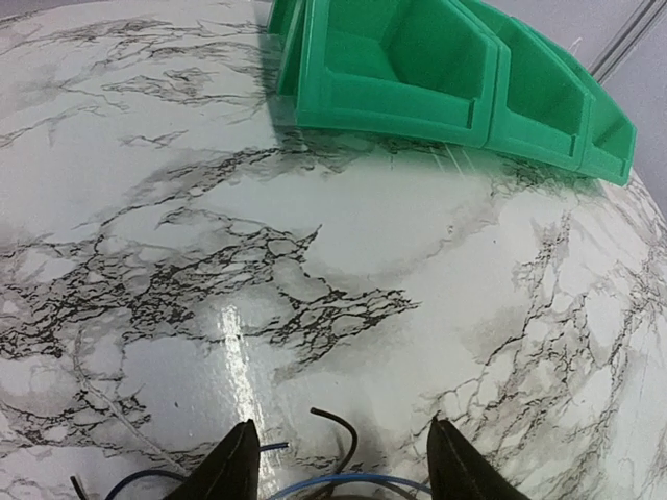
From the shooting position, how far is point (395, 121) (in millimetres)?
175

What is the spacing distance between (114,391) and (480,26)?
0.280 meters

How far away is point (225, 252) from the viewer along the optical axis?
5.59 inches

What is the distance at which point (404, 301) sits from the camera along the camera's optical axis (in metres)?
0.158

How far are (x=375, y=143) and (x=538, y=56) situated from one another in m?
0.205

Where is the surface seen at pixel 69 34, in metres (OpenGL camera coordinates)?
(-0.213, 0.175, -0.181)

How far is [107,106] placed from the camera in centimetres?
15.9

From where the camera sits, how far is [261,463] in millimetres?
106

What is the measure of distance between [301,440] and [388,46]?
0.308 meters

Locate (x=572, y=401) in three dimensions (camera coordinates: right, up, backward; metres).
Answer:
(0.134, -0.083, -0.161)

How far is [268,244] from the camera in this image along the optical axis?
150 millimetres

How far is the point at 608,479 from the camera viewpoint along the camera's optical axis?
0.464ft

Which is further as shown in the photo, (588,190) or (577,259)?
(588,190)

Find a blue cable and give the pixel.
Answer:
(354, 477)

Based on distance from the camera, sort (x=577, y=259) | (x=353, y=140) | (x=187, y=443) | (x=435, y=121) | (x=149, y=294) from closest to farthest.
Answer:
(x=187, y=443) → (x=149, y=294) → (x=435, y=121) → (x=353, y=140) → (x=577, y=259)

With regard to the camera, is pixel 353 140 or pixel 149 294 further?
pixel 353 140

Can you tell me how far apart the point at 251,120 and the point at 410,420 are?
17.4 cm

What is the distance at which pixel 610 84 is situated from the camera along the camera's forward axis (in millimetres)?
486
